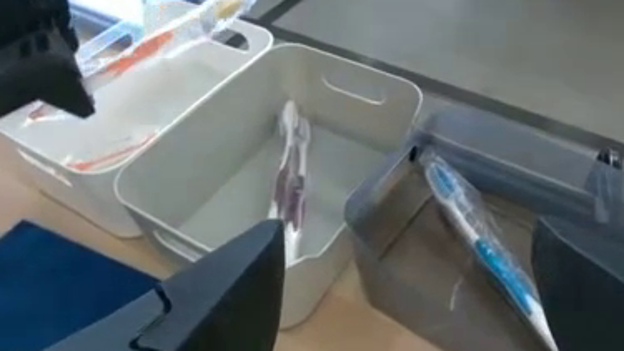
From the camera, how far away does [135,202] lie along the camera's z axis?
1.203 feet

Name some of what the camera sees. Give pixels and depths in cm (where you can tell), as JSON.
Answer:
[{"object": "greyish toothbrush", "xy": [290, 175], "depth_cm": 42.6}, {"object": "grey bin", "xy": [571, 218]}, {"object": "white bin", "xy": [182, 108]}]

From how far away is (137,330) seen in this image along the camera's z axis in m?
0.07

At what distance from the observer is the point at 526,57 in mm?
1962

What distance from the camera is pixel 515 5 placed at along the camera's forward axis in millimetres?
2216

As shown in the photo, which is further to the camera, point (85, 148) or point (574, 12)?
point (574, 12)

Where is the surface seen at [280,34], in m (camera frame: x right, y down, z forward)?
(-0.119, -0.558, 2.138)

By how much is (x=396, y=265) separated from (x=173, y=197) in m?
0.17

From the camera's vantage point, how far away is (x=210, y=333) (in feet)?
0.23

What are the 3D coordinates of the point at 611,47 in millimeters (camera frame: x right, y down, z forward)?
(1167, -499, 1974)

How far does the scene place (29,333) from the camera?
14.64 inches

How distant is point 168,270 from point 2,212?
0.15m

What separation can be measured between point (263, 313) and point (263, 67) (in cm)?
36.6

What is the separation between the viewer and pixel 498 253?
348 mm

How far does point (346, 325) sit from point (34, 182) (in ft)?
0.95

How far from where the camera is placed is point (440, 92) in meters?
1.85
